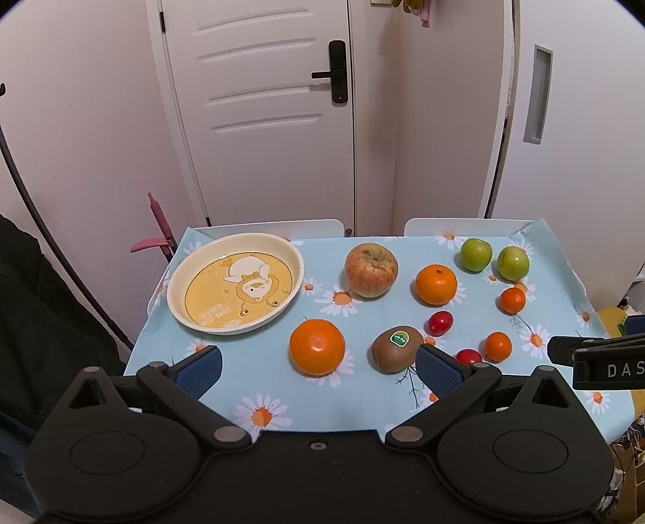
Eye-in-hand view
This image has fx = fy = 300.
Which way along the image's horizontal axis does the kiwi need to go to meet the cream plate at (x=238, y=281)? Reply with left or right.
Left.
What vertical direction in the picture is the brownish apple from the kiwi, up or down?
Up.
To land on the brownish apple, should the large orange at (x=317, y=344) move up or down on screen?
Up.
